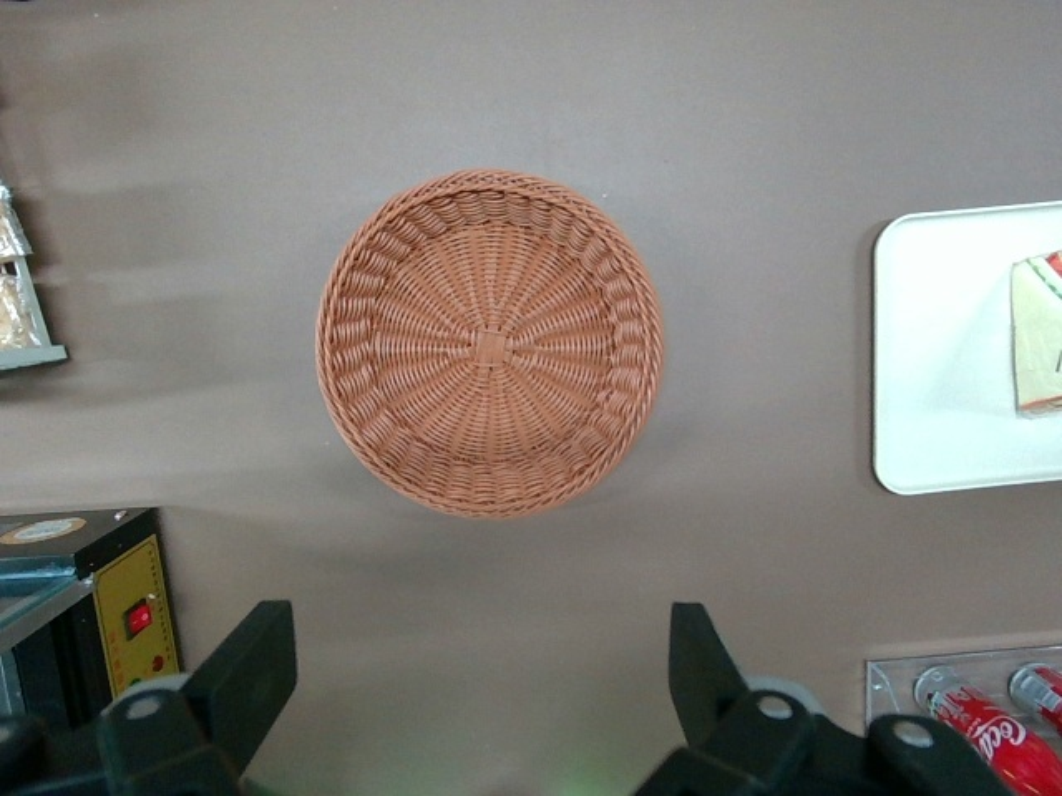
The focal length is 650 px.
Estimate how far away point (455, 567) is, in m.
0.635
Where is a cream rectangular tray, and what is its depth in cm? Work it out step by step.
Pixel: (949, 430)
Edge pixels: (967, 211), (967, 488)
Span in pixels = 488 - 211 = 277 px
Real span ≈ 26.5 cm
Depth = focal length · real span / span in pixels = 650 · 26.5 / 277 = 62.2 cm
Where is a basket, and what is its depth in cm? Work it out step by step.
Pixel: (492, 340)
Edge pixels: (489, 171), (489, 516)
Span in pixels = 516 - 171 = 345 px
Real span ≈ 29.1 cm
Depth = focal length · real span / span in pixels = 650 · 29.1 / 345 = 54.8 cm
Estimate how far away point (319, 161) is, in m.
0.567
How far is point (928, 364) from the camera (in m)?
0.610
